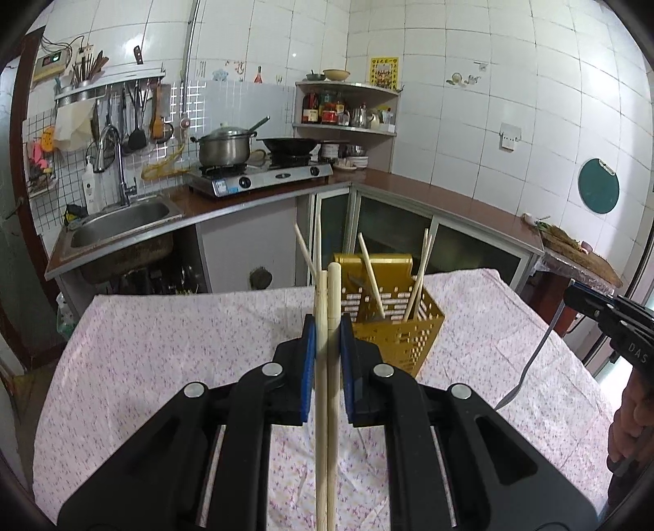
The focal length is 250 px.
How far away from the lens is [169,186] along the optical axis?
1128 mm

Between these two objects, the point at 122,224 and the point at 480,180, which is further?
the point at 480,180

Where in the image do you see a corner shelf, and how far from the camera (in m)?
(347, 118), 1.553 m

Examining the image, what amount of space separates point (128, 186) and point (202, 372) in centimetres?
105.7

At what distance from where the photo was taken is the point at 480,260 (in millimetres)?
1083

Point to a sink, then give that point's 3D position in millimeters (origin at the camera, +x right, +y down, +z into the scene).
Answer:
[118, 220], at (-828, -158, 744)

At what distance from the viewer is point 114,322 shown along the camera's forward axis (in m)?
0.338

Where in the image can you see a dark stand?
(581,253)

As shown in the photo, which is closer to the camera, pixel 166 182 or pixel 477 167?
pixel 166 182

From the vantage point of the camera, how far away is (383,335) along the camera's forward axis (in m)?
0.271

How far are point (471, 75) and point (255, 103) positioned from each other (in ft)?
4.707

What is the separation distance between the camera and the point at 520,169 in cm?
116.7

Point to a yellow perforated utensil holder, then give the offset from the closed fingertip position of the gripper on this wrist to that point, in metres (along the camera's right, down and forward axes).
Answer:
[395,327], offset (0.077, 0.040, 0.138)

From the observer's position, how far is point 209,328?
0.383 m

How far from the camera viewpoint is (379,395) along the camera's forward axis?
0.235 ft

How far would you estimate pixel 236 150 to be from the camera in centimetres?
98.5

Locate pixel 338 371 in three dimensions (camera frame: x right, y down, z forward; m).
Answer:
(0.006, 0.053, 0.111)

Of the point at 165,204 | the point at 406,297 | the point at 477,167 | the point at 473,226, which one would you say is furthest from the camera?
the point at 477,167

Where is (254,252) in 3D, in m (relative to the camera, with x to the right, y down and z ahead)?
(-0.345, -0.040, 1.167)

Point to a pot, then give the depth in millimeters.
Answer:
(225, 146), 948 millimeters

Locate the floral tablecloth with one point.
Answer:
(164,346)

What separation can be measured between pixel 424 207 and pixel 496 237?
0.389 meters

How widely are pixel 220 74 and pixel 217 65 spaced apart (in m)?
0.069
